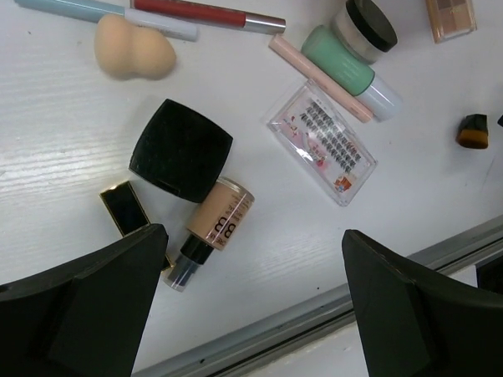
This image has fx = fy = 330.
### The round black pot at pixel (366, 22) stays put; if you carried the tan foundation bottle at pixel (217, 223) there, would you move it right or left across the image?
right

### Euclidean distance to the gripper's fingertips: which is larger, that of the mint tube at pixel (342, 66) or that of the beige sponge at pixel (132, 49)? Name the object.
the mint tube

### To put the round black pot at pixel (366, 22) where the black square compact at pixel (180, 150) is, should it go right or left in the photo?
left

